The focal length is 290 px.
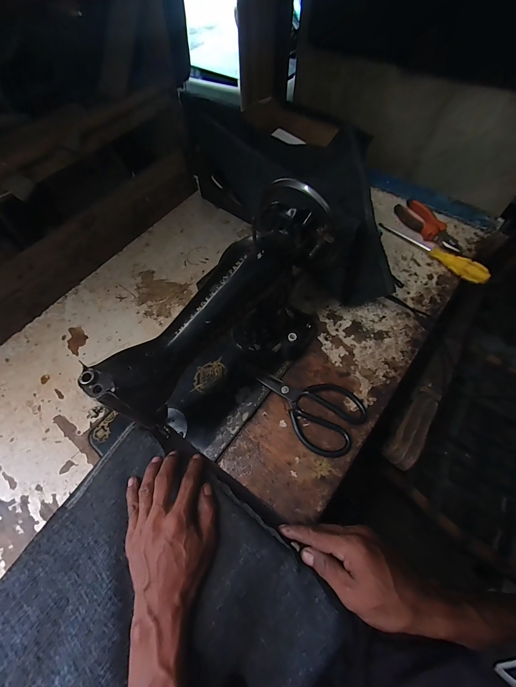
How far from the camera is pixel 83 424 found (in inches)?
17.06

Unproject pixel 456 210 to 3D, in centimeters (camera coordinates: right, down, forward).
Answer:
(40.4, -27.2, 58.1)

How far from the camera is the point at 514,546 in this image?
63.5cm

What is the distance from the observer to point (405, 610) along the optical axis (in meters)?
0.271

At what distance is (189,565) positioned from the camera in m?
0.312

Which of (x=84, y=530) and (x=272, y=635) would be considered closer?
(x=272, y=635)

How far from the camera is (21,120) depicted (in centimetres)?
51.2

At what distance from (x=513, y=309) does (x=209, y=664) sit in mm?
939

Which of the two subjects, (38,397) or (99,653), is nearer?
(99,653)

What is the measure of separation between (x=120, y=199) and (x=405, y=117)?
2.242ft

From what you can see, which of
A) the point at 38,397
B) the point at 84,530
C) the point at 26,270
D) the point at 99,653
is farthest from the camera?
the point at 26,270

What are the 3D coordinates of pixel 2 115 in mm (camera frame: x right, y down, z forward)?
(-450, -402, 501)

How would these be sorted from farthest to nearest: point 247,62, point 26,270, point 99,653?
point 247,62
point 26,270
point 99,653

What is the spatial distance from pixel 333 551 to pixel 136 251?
597 mm

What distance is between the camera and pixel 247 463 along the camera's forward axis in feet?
1.316

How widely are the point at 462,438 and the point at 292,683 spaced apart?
0.707 m

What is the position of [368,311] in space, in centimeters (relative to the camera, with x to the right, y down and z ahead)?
(19.4, -5.7, 50.2)

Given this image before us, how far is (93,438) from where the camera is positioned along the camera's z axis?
0.421m

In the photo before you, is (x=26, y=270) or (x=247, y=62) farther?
(x=247, y=62)

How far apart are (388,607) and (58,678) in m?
0.354

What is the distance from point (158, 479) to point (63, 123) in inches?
25.28

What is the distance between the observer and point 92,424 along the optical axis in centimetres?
43.3

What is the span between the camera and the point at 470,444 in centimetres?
75.5
